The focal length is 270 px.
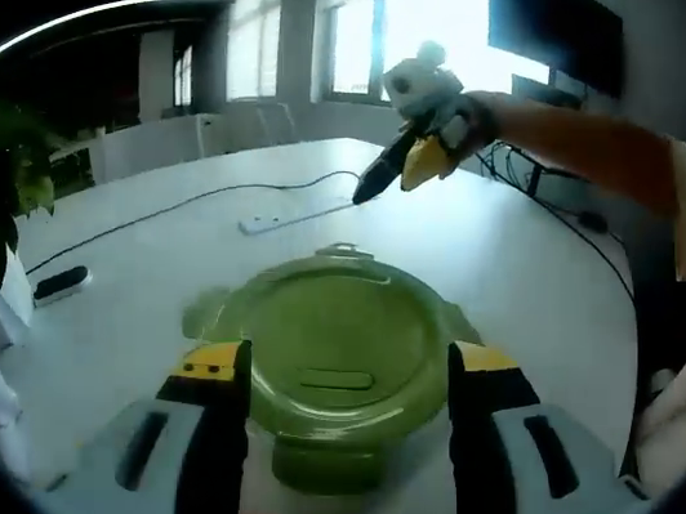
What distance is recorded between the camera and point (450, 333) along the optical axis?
0.171m

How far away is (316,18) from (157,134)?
166.4cm

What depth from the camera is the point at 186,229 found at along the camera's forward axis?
1.350 feet

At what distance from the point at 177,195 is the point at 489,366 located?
2.161ft

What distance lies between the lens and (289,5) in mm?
1672

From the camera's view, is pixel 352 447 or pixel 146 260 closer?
pixel 352 447

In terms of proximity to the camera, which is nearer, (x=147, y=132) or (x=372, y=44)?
(x=147, y=132)

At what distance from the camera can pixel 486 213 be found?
1.726 feet

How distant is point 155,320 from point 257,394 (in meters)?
0.199

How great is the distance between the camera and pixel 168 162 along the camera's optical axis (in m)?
0.855

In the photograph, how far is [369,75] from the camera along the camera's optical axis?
153.6 centimetres

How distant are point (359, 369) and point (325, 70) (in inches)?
90.04

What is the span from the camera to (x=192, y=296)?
283 mm

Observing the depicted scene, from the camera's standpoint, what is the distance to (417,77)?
0.745ft

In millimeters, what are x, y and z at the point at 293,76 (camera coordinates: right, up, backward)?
(-455, 1582, -2006)

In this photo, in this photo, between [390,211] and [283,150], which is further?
[283,150]

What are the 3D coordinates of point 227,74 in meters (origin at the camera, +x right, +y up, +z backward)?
(-1.783, 2.701, -3.162)

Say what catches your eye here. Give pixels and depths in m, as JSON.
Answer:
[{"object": "white tabletop", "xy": [535, 281], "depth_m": 0.327}]
